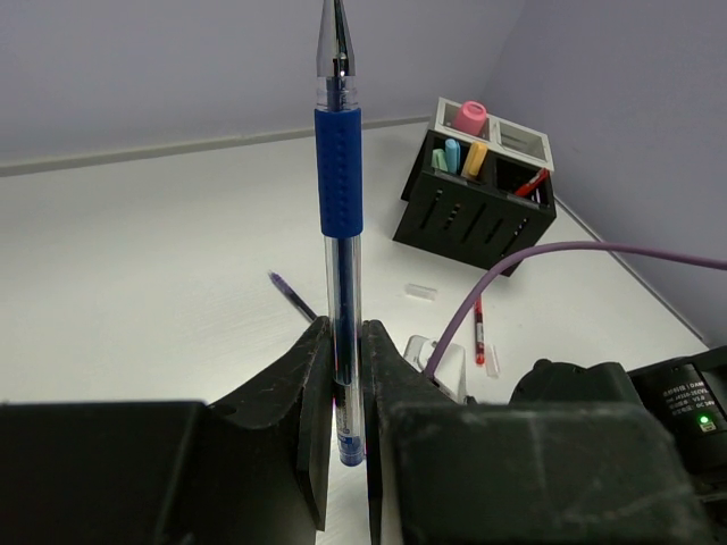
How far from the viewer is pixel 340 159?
0.321ft

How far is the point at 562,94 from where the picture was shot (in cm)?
82.6

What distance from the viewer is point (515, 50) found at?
882mm

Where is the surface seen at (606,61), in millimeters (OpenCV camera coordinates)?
(407, -369, 748)

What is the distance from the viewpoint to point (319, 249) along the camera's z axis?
60.1 cm

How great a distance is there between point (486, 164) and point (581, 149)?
33.2cm

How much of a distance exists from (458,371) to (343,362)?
0.684 feet

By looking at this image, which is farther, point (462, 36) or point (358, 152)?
point (462, 36)

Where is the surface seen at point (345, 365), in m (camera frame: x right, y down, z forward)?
(-0.006, 0.025, 0.130)

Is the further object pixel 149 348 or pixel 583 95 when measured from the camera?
pixel 583 95

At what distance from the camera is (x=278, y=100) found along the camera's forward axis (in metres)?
0.725

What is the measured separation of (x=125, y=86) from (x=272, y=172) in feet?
0.718

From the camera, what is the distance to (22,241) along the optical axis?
1.614 feet

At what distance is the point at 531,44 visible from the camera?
851mm

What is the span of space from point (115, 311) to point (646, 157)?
0.819 meters

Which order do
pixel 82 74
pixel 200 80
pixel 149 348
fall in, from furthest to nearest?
1. pixel 200 80
2. pixel 82 74
3. pixel 149 348

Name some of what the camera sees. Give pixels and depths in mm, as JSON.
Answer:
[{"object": "red pen", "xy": [477, 325], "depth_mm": 583}]

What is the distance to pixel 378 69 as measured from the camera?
0.786 m
